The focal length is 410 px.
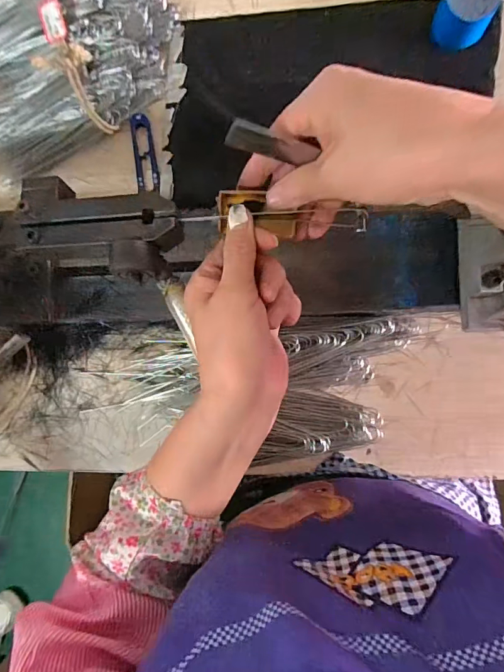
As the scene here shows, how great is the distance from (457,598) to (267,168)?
0.26 m

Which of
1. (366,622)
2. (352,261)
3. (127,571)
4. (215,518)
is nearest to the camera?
(366,622)

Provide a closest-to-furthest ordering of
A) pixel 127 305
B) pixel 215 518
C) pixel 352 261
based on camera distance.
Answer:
pixel 215 518 → pixel 352 261 → pixel 127 305

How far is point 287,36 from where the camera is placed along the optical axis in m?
0.45

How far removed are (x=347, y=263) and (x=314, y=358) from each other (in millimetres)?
93

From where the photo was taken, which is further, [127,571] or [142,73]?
[142,73]

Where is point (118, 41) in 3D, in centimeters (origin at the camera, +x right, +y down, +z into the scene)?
(-13.5, -29.4, 43.2)

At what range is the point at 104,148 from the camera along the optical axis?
0.46m

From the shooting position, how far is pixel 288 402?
40.5 cm

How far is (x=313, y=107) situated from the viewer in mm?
227

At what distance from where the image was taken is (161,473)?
0.27 metres

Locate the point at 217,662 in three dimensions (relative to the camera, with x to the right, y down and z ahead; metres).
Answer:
(-0.015, 0.140, 0.167)

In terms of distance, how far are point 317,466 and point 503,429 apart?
0.591ft

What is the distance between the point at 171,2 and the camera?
18.01 inches

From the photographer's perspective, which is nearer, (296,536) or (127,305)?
(296,536)

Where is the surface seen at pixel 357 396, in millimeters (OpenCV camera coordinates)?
(105, 62, 412)

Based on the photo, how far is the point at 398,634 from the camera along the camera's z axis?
178 mm

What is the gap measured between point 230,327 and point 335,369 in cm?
19.3

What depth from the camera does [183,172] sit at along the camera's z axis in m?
0.44

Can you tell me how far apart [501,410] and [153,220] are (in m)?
0.36

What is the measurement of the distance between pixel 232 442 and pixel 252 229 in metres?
0.14

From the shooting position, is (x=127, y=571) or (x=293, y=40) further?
(x=293, y=40)

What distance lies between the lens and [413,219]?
37.6 cm
